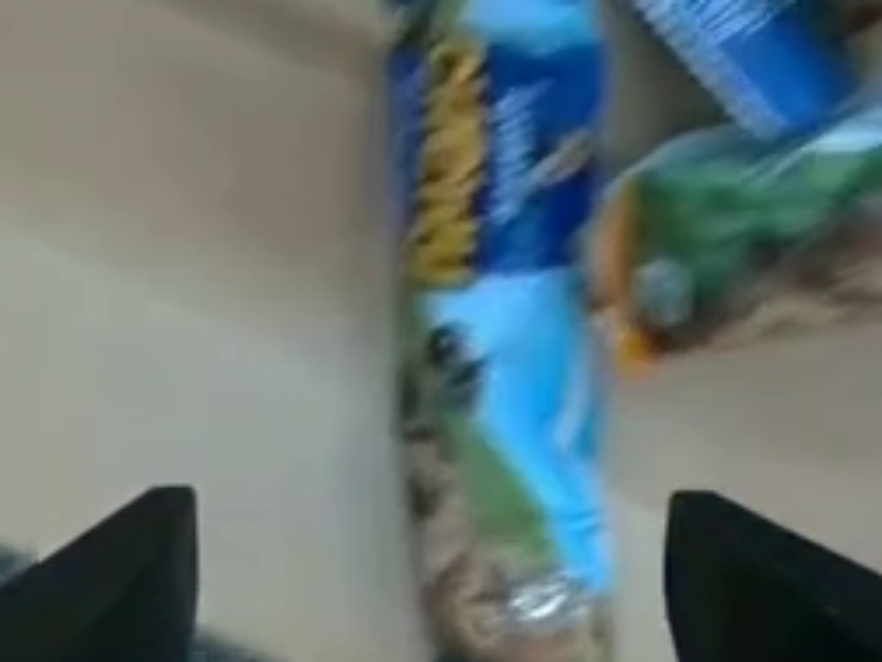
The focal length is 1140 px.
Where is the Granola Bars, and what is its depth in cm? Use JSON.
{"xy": [502, 366], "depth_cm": 15.9}
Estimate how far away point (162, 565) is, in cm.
9.0
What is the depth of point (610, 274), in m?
0.16
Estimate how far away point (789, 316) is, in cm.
15.5
